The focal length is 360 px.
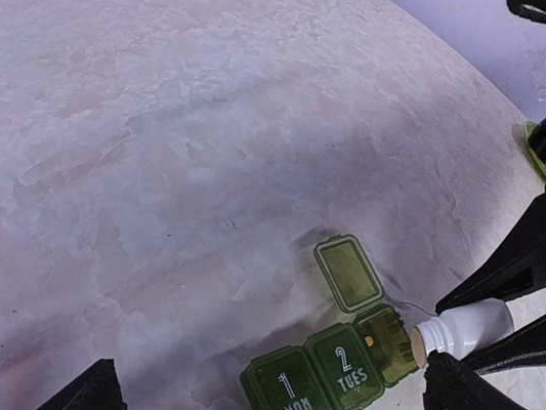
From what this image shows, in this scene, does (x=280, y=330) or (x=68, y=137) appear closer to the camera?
(x=280, y=330)

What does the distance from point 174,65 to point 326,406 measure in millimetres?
256

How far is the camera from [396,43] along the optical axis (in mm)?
445

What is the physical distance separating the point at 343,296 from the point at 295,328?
0.097ft

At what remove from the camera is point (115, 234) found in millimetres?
176

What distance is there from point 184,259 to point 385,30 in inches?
17.52

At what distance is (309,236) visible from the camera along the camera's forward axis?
0.215 meters

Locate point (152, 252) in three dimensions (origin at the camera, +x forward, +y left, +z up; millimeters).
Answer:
(178, 62, -24)

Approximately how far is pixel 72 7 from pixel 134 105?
16.4 cm

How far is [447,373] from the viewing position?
8.1cm

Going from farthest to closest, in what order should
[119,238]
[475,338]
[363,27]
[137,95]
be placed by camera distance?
[363,27] → [137,95] → [119,238] → [475,338]

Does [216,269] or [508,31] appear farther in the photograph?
[508,31]

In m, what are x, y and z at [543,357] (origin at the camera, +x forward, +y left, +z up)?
(0.125, -0.126, -0.071)

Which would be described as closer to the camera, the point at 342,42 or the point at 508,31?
the point at 342,42

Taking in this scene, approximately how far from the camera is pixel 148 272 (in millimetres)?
171

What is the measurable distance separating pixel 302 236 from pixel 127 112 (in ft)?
0.462

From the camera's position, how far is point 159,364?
0.148 metres

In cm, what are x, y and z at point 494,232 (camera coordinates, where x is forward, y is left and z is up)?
(28.1, -19.7, -2.5)

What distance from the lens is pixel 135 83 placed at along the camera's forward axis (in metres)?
0.241

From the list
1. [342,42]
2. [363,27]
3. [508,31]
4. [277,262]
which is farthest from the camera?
[508,31]

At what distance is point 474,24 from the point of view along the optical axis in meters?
0.552

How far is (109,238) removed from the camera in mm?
173

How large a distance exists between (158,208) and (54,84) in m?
0.131
